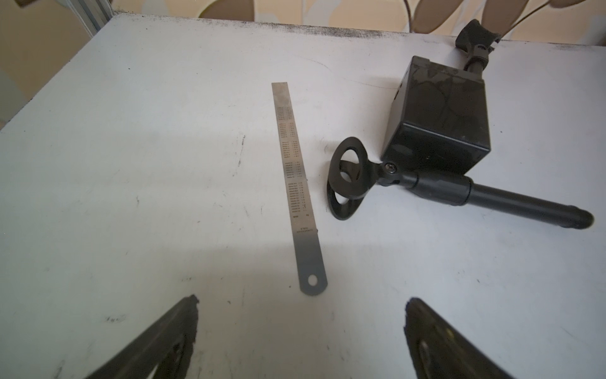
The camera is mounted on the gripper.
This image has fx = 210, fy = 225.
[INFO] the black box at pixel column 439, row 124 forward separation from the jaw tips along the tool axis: 11.1 cm.
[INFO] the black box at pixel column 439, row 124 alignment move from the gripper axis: Right 11.0 cm and up 5.5 cm.
